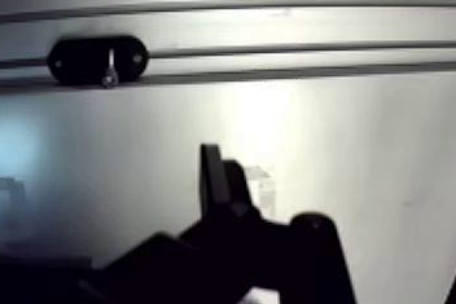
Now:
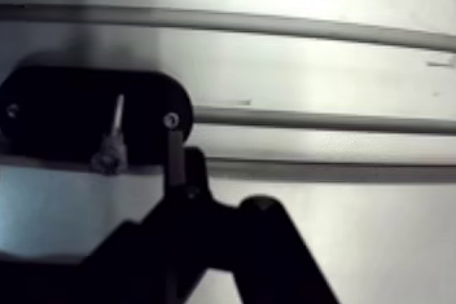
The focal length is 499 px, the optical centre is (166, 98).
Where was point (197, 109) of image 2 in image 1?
[150, 52]
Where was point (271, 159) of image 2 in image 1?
[192, 73]
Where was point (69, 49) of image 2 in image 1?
[83, 30]
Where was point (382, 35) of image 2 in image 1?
[243, 3]
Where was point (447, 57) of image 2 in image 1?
[282, 10]
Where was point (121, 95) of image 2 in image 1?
[111, 49]
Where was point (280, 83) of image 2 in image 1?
[191, 34]
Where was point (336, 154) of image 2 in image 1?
[227, 67]
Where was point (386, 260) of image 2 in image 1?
[268, 125]
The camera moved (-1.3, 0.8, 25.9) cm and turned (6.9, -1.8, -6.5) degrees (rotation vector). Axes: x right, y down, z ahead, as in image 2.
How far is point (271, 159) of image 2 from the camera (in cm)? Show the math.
Match in image 1: (192, 73)
Lens distortion: small
With the camera's turn undone = (192, 73) rotated by (-6.9, 1.8, 6.5) degrees = (207, 137)
Shift in x = 207 − 271 = -64 px
Pixels from centre = 207 − 166 = 41 px
Depth = (focal length × move right − pixels from centre × move ahead) / shift = (499 × (-1.3) − 41 × 25.9) / (-64) = (-648.7 − 1061.9) / (-64) = -1710.6 / (-64) = 26.7 cm
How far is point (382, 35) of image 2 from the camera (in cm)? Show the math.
Match in image 1: (243, 3)
Lens distortion: too large to triangulate
Estimated depth ≈ 24.8 cm
